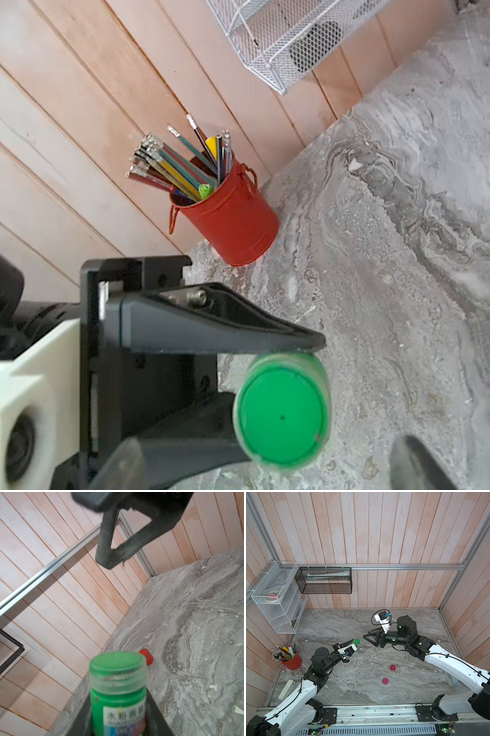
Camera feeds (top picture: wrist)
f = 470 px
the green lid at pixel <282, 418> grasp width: 34mm.
